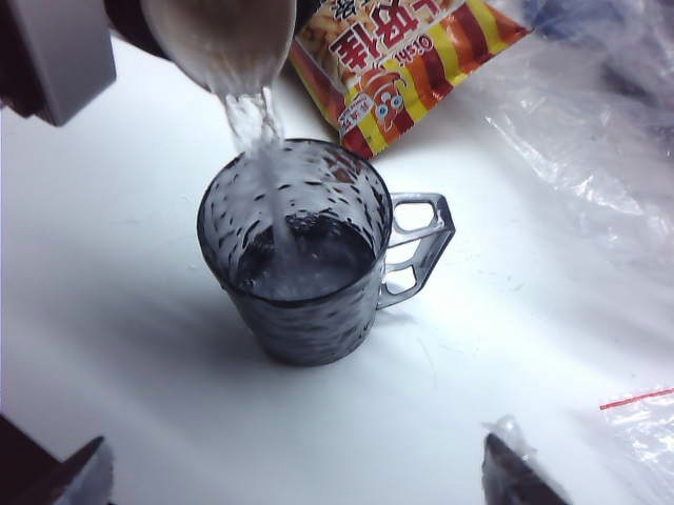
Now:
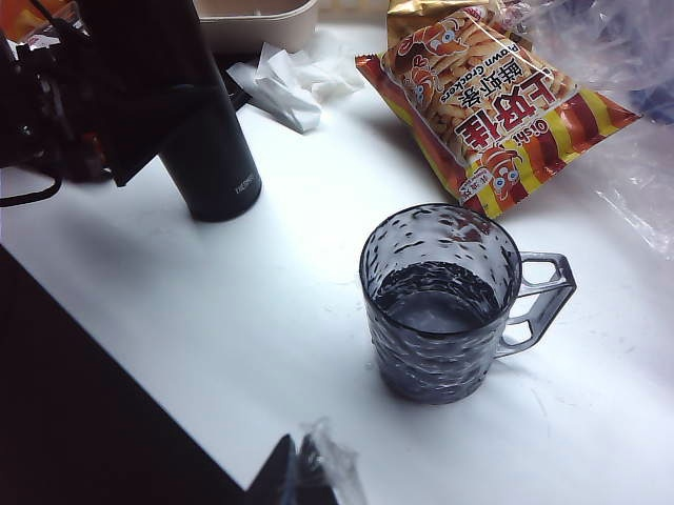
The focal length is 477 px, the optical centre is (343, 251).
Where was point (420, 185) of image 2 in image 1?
[298, 115]
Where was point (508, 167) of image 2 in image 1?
[390, 92]
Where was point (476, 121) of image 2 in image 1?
[352, 37]
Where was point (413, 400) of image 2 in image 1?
[290, 363]
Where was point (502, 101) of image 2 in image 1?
[381, 12]
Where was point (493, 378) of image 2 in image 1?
[377, 330]
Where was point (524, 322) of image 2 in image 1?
[408, 268]
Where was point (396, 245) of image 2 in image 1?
[256, 190]
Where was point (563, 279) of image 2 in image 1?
[441, 222]
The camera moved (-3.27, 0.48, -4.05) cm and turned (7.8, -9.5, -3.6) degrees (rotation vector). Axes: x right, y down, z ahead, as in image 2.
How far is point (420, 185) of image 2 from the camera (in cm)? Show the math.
In image 1: (298, 115)
Lens distortion: small
With the camera's turn undone = (298, 115) rotated by (-7.8, 9.5, 3.6) degrees = (384, 183)
Disparity in x = 384 − 420 = -36 px
Pixels from centre = 384 − 343 = 41 px
Depth = (focal length × move right − pixels from centre × move ahead) / disparity = (477 × (-3.27) − 41 × (-4.05)) / (-36) = (-1559.79 − (-166.05)) / (-36) = -1393.74 / (-36) = 38.7 cm
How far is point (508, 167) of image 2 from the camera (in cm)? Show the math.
In image 1: (390, 92)
Lens distortion: small
With the camera's turn undone = (390, 92) rotated by (-7.8, 9.5, 3.6) degrees = (477, 163)
Disparity in x = 477 − 508 = -31 px
Pixels from centre = 477 − 343 = 134 px
Depth = (focal length × move right − pixels from centre × move ahead) / disparity = (477 × (-3.27) − 134 × (-4.05)) / (-31) = (-1559.79 − (-542.7)) / (-31) = -1017.09 / (-31) = 32.8 cm
